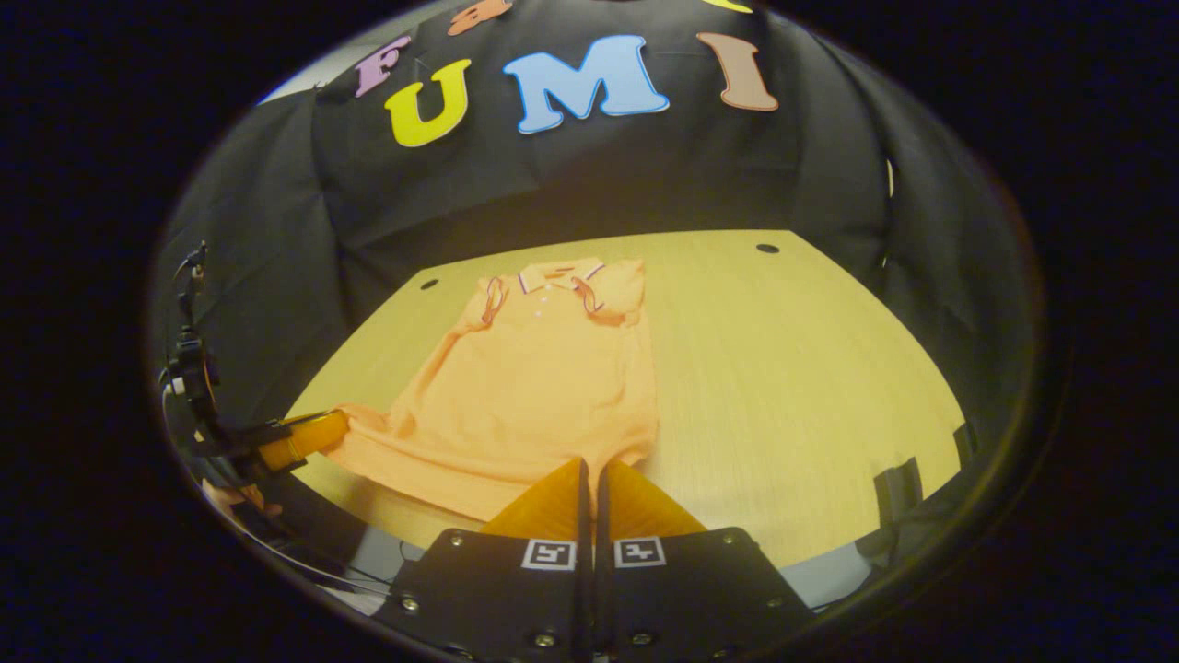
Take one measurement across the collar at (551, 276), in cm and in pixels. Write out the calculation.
True size ≈ 15.4 cm
Edges: (518, 280), (596, 272)
Apparent size = √((596 - 518)² + (280 - 272)²) = 78 px
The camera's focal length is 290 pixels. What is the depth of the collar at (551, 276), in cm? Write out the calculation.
Depth = focal length × true size / apparent size = 290 × 15.4 / 78 = 57.3 cm
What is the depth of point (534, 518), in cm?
8.6
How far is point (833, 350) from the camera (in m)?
0.288
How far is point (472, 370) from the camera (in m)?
0.377
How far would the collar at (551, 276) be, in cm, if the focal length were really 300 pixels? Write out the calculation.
Depth = focal length × true size / apparent size = 300 × 15.4 / 78 = 59.2 cm
